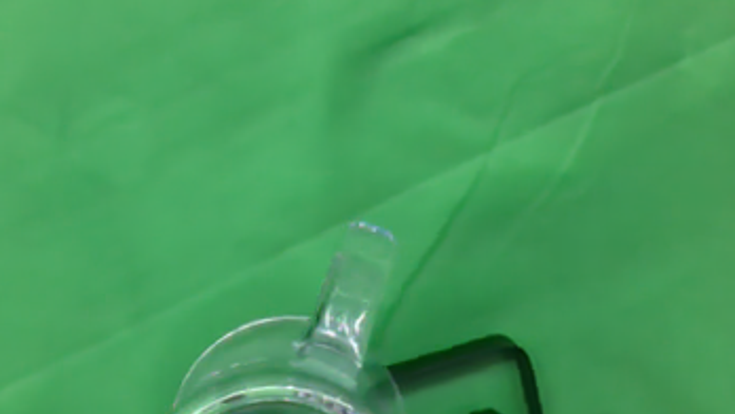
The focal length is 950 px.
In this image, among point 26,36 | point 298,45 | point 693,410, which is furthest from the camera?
point 693,410

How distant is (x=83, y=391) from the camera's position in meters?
0.376

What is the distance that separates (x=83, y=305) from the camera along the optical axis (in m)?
0.370

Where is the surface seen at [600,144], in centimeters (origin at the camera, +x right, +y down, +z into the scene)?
(9.6, -2.6, 40.5)

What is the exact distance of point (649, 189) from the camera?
0.414 metres

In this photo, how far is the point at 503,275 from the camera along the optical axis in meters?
0.407

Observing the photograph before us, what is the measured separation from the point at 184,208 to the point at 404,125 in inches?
3.70

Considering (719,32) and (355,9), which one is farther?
(719,32)

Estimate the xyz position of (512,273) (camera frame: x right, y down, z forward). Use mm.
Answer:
(61, 28, 408)

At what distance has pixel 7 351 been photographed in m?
0.366

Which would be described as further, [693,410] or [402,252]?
[693,410]

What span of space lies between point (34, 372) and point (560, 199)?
0.741 feet

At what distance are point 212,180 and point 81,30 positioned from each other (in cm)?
7.5

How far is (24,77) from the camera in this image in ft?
1.142

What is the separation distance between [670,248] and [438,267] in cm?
10.2

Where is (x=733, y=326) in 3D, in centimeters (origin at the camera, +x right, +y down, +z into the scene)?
(16.0, 5.2, 43.5)

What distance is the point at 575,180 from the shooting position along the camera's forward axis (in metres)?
0.406

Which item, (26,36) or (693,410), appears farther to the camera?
(693,410)

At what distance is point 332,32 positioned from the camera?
14.62 inches

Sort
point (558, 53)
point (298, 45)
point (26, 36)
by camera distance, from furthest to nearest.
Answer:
point (558, 53), point (298, 45), point (26, 36)

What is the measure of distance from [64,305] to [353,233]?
0.389ft

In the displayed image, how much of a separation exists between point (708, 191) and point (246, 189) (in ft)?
0.647

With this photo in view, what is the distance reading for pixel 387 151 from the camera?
386 millimetres
